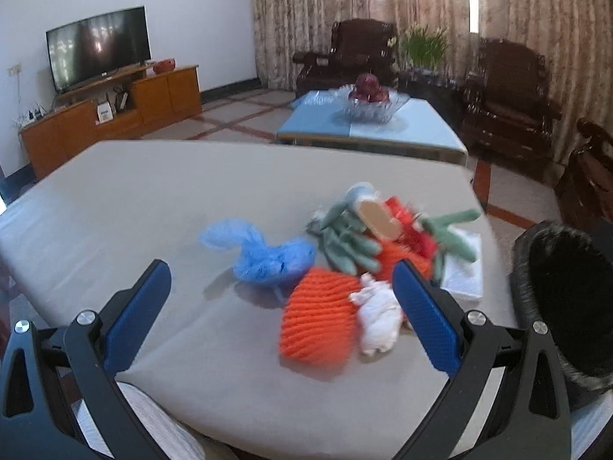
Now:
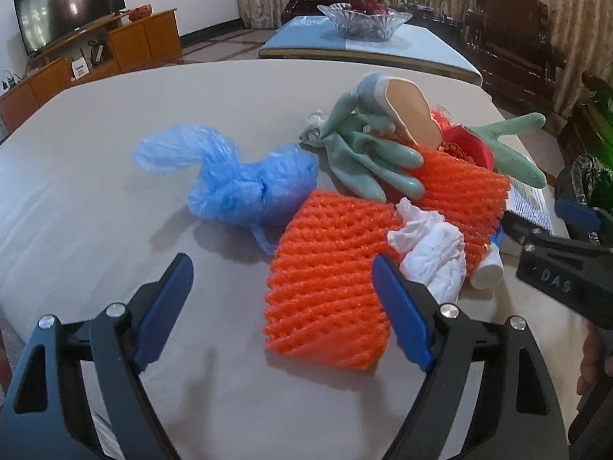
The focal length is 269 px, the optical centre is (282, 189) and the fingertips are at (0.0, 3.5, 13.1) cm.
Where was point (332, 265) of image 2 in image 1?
[318, 310]
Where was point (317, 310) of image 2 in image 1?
[309, 333]
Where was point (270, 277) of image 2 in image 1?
[284, 315]
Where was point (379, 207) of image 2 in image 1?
[349, 278]
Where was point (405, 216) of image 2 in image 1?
[363, 284]
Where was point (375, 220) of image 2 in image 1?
[346, 286]
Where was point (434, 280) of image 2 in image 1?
[376, 321]
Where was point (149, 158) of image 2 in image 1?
[209, 240]
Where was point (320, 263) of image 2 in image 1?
[312, 308]
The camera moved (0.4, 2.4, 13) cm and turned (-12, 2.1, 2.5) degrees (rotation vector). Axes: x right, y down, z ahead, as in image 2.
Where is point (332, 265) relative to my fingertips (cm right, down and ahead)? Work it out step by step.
Match in image 1: (318, 310)
Lens distortion: too large to triangulate
Estimated depth ≈ 14.0 cm
Right of the camera ≈ 2.7 cm
Down from the camera ≈ 4.2 cm
Offset = (right, down, depth) − fingertips = (2.7, 4.2, 14.0) − (0.0, 3.5, 13.1) = (2.7, 0.7, 0.9) cm
Between the fingers? maybe
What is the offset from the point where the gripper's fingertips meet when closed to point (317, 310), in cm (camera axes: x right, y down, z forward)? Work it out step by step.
Match in image 1: (309, 333)
Lens distortion: too large to triangulate
Estimated depth ≈ 12.5 cm
Right of the camera ≈ 1.7 cm
Down from the camera ≈ 6.1 cm
Offset = (right, down, depth) − fingertips = (1.7, 6.1, 12.5) − (0.0, 3.5, 13.1) = (1.7, 2.6, -0.6) cm
Between the fingers? no
